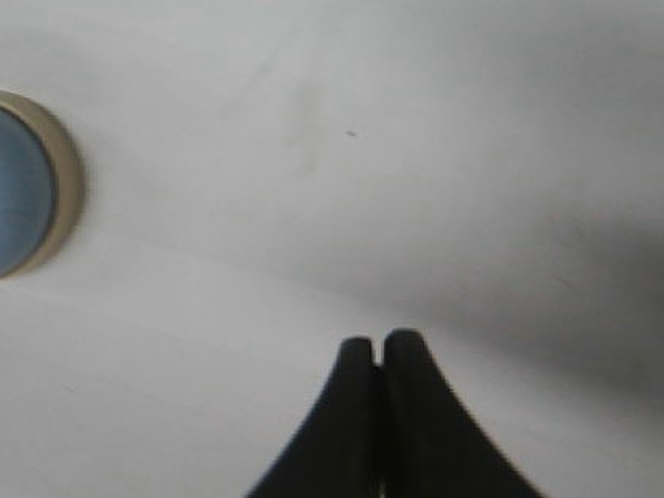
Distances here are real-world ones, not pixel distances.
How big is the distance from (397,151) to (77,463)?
0.158 metres

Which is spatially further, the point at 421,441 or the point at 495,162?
the point at 495,162

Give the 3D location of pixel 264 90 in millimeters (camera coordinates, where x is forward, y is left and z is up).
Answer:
(252, 22, 51)

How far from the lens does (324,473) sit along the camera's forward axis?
0.080 metres

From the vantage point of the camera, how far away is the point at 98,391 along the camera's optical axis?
0.285 metres

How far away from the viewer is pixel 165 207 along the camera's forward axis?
10.47 inches

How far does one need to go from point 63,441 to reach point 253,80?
0.473ft

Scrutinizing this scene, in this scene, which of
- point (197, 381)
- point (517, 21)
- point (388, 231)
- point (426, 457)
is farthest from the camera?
point (197, 381)

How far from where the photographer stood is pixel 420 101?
24.7 cm

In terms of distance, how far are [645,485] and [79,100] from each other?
228 millimetres

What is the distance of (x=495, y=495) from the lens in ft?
0.246

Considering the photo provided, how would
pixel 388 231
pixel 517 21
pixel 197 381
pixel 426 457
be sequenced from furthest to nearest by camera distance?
1. pixel 197 381
2. pixel 388 231
3. pixel 517 21
4. pixel 426 457

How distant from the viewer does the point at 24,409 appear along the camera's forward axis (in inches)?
11.41

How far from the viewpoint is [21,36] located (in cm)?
25.8

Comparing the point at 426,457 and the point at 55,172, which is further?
the point at 55,172

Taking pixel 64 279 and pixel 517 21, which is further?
pixel 64 279

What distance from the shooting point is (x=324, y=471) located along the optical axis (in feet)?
0.264

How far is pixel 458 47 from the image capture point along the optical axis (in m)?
0.242

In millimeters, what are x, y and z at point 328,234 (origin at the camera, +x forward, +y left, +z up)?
(262, 1, 5)

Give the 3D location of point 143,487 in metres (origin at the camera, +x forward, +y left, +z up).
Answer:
(0.292, 0.066, -0.083)

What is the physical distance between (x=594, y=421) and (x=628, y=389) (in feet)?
0.051

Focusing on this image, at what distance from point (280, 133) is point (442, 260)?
0.067 m

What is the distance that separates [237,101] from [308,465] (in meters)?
0.188
